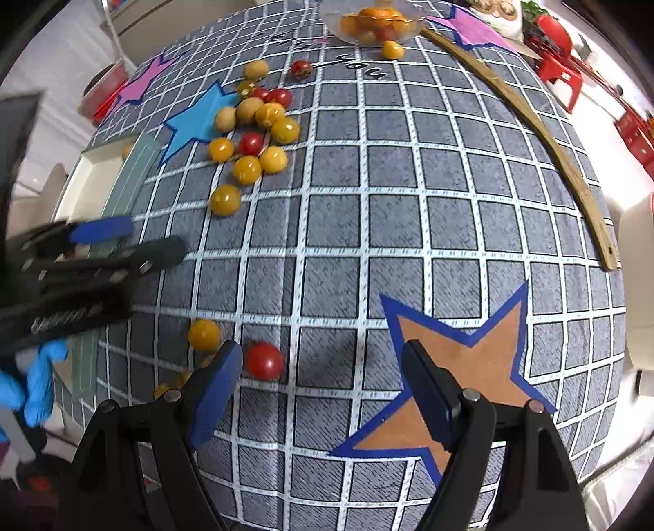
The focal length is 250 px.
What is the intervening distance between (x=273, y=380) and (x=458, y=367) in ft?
0.372

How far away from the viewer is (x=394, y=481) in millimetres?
118

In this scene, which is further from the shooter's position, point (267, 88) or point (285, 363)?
point (267, 88)

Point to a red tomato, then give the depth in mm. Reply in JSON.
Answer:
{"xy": [265, 361], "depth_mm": 133}

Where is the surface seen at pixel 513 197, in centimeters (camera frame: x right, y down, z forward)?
(14.4, -6.1, 14.0)

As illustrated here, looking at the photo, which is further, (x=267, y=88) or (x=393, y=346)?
(x=267, y=88)

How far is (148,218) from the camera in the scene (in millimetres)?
190

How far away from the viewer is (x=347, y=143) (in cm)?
16.7

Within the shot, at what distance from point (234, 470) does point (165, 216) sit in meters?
0.212

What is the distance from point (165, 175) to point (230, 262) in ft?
0.432

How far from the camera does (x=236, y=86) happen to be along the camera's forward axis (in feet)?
0.680

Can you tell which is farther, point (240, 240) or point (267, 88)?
point (267, 88)

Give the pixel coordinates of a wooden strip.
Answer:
(543, 135)

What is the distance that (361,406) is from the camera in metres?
0.133

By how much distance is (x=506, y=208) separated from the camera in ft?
0.458

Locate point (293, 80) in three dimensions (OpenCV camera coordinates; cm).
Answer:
(-2.7, -20.0, 19.4)

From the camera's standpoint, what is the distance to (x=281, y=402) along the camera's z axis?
141 mm

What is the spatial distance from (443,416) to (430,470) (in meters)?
0.100

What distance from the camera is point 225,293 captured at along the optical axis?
161 millimetres
